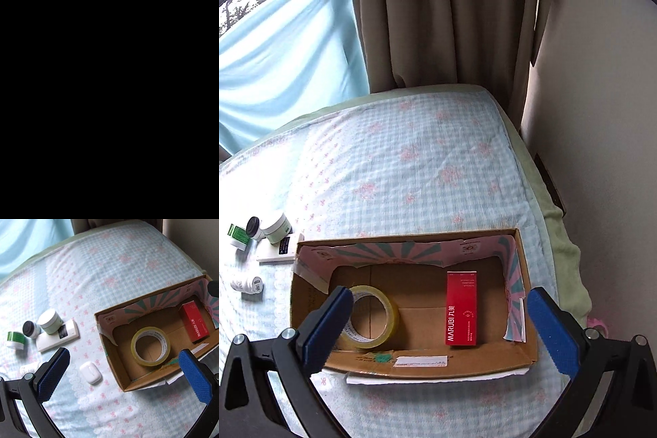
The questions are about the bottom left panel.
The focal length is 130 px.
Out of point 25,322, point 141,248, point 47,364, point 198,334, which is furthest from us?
point 141,248

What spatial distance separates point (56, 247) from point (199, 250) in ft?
2.486

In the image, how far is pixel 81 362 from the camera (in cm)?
35.3

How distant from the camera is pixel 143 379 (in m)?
0.252

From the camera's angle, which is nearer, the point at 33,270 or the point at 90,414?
the point at 90,414

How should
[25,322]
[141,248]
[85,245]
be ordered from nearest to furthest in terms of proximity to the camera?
[25,322]
[141,248]
[85,245]

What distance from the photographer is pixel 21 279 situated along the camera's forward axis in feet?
1.666

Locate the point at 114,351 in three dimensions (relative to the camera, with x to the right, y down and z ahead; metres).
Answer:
(0.012, 0.054, 0.304)

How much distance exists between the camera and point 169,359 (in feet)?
0.997

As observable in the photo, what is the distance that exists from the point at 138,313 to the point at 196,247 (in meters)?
0.562

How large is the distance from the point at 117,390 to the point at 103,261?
441 mm

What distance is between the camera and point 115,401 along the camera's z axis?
0.983 feet

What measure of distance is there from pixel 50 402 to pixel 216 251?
888mm

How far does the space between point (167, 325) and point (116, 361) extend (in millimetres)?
172

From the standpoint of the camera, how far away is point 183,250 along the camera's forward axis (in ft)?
1.897

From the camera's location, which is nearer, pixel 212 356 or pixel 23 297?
pixel 212 356

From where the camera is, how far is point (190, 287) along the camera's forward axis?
0.281 m

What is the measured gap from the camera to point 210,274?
0.480 metres

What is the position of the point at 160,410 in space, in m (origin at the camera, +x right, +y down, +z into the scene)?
(0.121, 0.216, 0.264)

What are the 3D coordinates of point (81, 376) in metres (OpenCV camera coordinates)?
(-0.079, 0.134, 0.341)

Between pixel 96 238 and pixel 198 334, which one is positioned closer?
pixel 198 334

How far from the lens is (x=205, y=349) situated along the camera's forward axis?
208 millimetres

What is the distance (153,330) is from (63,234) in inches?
34.89
